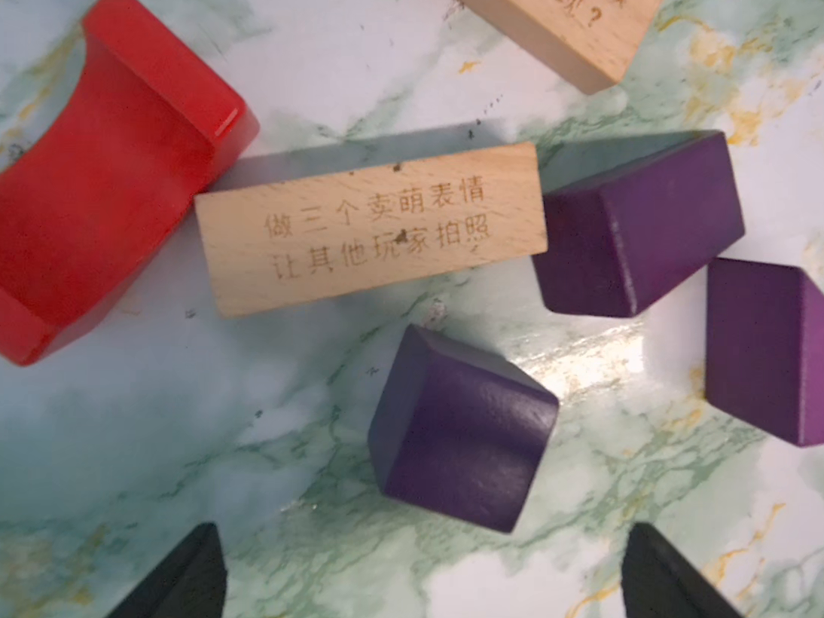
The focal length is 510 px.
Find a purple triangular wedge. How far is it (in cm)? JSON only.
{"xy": [801, 357], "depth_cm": 12.3}
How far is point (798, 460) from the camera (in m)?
0.159
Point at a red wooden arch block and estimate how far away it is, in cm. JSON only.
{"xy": [67, 184], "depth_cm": 9.9}
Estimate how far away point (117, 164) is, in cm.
10.2
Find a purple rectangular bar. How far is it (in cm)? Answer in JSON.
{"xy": [636, 221], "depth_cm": 11.9}
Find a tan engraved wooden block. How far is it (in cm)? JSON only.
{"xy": [372, 225], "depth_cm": 11.3}
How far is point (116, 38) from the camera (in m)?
0.086
